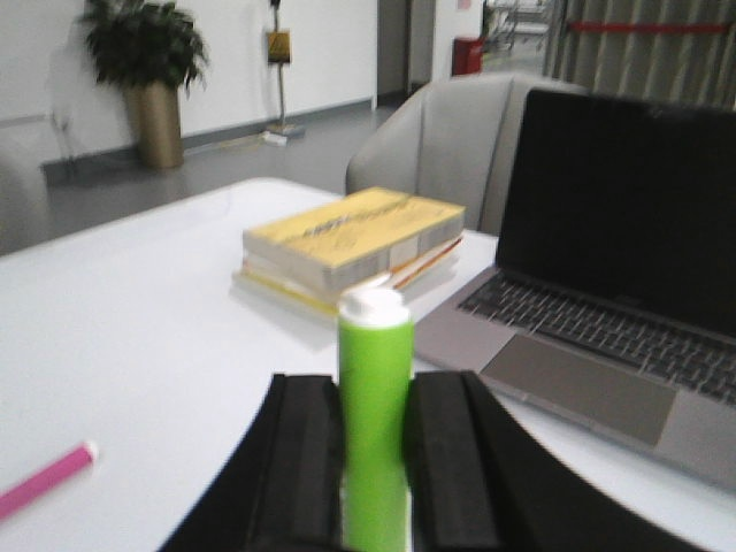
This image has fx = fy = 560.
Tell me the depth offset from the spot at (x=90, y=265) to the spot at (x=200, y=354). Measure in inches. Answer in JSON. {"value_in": -6}
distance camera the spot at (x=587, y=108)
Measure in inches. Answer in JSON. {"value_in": 22}
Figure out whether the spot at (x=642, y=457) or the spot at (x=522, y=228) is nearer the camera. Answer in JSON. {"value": "spot at (x=642, y=457)"}
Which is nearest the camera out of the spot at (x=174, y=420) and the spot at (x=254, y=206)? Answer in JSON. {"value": "spot at (x=174, y=420)"}
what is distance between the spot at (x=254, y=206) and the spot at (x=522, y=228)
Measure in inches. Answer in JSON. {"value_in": 16}
